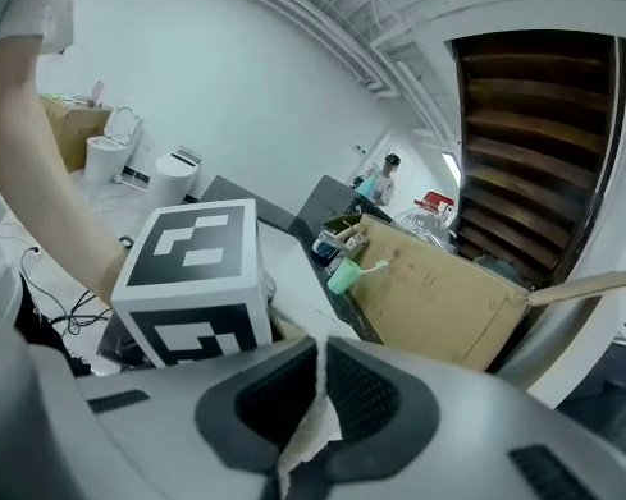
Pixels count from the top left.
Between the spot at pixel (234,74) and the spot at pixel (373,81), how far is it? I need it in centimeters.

That's roughly 166.7 cm.

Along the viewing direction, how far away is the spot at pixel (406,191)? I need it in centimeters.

I'd estimate 308.9 cm.

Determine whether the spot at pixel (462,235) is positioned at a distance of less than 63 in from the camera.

no

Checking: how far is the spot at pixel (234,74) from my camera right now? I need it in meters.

Somewhere near 1.666 m.

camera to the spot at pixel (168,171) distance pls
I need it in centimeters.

Somewhere near 144.3 cm.

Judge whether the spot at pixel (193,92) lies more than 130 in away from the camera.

no

